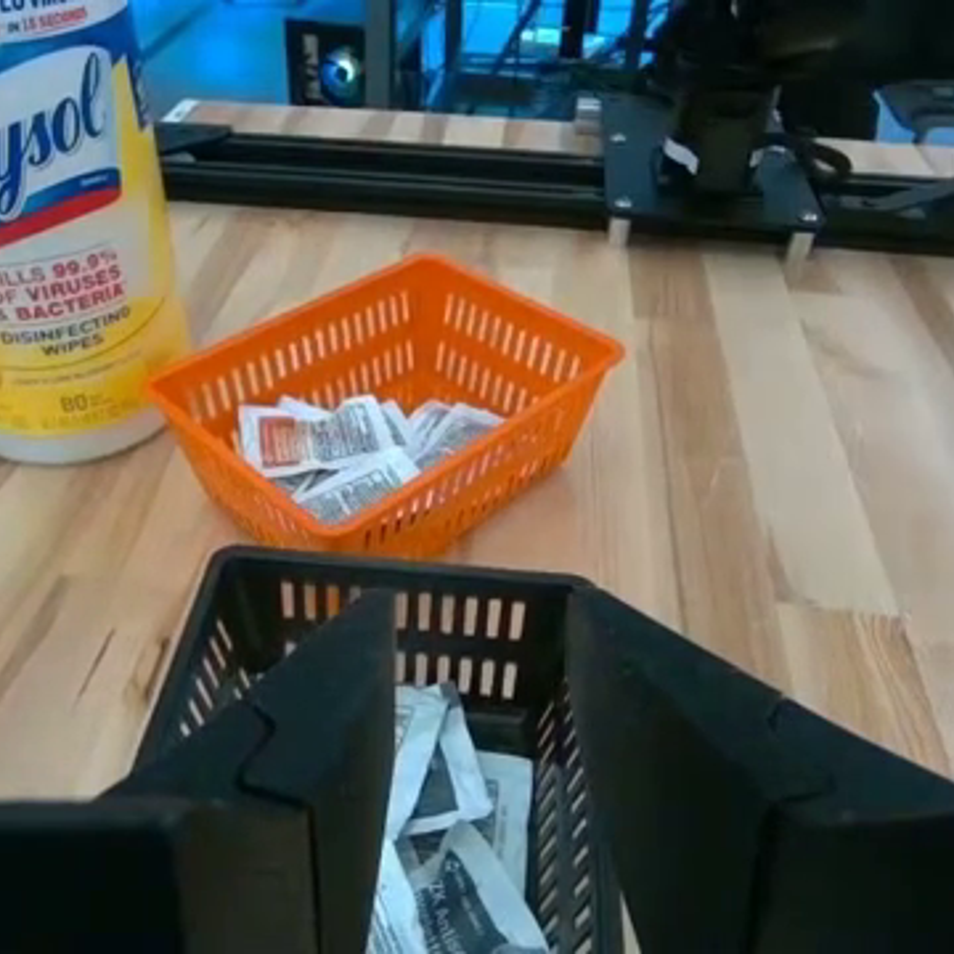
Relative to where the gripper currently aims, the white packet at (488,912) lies 1.0 centimeters to the right and 12.3 centimeters down.
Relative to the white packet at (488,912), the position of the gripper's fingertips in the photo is higher.
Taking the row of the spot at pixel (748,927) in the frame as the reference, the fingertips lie above it.
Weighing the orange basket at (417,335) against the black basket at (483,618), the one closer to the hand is the black basket.
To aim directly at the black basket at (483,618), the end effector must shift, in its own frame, down.
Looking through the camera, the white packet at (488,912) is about 22.0 centimeters away.
